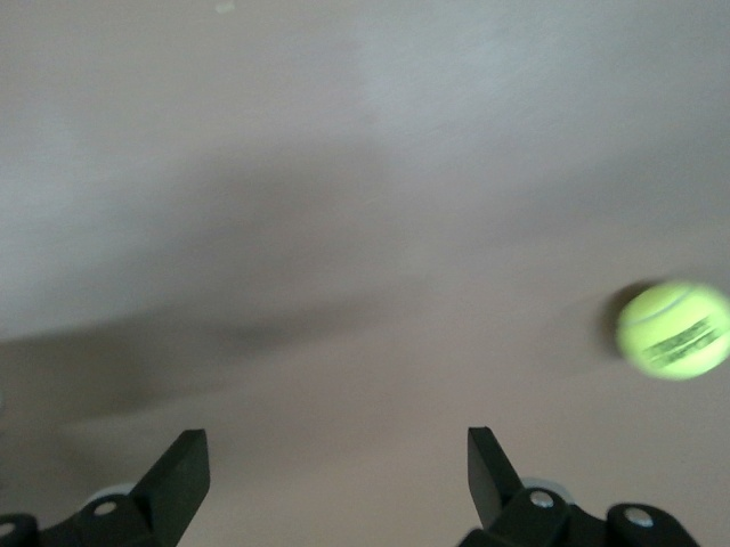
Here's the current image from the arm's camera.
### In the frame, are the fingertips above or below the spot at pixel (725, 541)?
above

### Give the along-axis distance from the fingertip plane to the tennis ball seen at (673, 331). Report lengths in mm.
approximately 142mm

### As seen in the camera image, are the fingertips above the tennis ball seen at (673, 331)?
no

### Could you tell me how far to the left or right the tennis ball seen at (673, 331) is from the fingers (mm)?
226mm to the right

